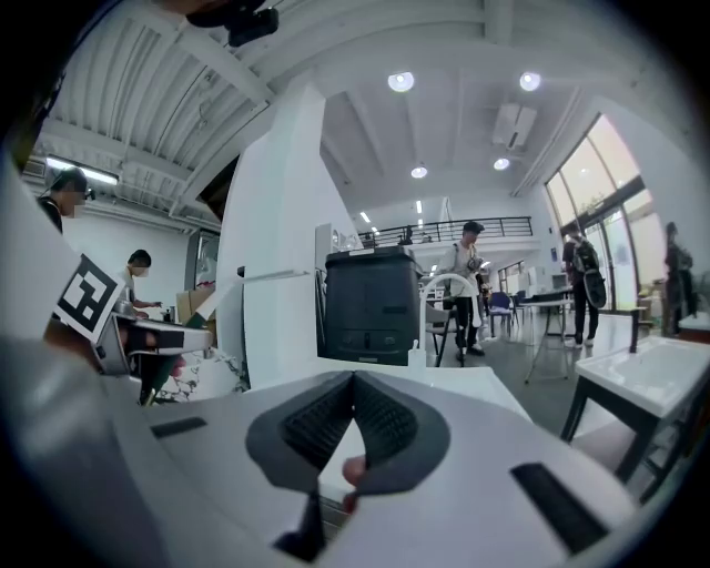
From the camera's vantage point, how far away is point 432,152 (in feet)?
12.762

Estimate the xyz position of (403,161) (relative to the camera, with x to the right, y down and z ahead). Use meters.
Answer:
(1.448, -3.889, 4.396)

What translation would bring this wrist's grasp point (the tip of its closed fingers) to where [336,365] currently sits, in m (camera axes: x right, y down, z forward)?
(-0.073, 0.267, 0.533)

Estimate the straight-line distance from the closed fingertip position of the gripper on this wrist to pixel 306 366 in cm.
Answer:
63.0

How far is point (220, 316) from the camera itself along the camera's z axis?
1103mm

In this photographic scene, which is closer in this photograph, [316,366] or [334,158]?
[316,366]

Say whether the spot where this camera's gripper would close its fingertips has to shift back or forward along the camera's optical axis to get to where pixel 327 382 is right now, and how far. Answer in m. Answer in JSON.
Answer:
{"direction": "back", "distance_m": 0.019}

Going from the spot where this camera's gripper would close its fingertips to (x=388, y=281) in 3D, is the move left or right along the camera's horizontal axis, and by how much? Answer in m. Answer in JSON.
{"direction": "right", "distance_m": 0.169}

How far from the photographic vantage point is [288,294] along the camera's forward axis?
615 mm

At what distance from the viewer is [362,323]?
2.786ft

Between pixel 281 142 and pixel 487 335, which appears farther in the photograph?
pixel 487 335

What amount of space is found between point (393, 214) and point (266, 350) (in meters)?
6.149

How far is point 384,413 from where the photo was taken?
0.073 m

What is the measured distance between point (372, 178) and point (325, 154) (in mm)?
1782

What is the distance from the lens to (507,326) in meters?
2.424

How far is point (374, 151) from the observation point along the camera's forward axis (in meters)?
4.132

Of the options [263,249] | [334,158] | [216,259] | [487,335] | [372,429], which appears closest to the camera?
[372,429]

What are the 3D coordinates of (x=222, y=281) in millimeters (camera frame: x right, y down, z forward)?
(-1065, -42, 1124)

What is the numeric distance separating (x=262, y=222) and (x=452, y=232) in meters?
5.814

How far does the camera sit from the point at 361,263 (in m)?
0.877

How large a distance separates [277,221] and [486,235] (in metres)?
6.035

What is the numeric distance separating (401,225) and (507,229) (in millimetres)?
3647

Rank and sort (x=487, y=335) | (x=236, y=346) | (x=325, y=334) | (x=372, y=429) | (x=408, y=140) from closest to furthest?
1. (x=372, y=429)
2. (x=325, y=334)
3. (x=236, y=346)
4. (x=487, y=335)
5. (x=408, y=140)

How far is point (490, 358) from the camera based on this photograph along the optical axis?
1.612m

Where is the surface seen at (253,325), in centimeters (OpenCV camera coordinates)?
(-40.7, 15.4, 59.3)

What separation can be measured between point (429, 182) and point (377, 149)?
2044 mm
